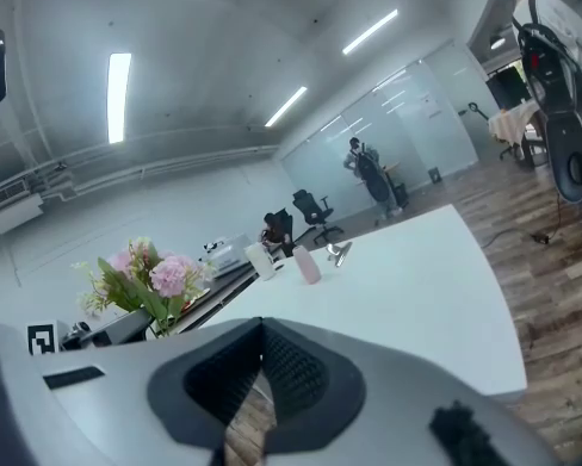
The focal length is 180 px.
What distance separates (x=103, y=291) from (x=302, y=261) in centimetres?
51.0

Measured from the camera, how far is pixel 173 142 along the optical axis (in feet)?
9.786

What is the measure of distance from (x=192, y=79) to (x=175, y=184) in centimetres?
203.1

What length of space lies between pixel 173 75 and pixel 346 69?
3801 millimetres

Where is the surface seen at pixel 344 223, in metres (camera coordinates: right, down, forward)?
(1.311, -0.231, 4.410)

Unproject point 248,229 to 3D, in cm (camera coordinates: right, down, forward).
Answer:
(-96.0, -8.0, 400.6)

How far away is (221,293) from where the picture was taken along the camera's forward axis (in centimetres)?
120.3

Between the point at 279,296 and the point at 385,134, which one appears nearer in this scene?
the point at 279,296

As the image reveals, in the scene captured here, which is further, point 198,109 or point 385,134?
point 385,134

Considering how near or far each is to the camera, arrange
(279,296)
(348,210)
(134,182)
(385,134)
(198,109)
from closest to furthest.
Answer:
(279,296) → (134,182) → (198,109) → (385,134) → (348,210)

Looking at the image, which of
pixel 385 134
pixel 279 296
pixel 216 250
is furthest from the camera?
pixel 385 134

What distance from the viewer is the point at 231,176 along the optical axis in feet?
13.544

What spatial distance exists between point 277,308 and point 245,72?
13.393 ft

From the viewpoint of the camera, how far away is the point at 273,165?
206.82 inches

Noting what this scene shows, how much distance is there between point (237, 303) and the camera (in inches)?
29.74

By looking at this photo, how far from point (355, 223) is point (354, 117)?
2512mm

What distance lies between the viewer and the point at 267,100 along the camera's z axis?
397.7 centimetres

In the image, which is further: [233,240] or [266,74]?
[266,74]

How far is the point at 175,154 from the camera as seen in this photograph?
9.775ft

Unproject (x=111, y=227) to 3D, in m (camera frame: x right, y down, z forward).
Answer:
(-2.989, -0.084, 2.144)

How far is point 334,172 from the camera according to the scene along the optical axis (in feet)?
14.827

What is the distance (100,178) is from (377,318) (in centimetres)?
359.7

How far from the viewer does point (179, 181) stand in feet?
10.476
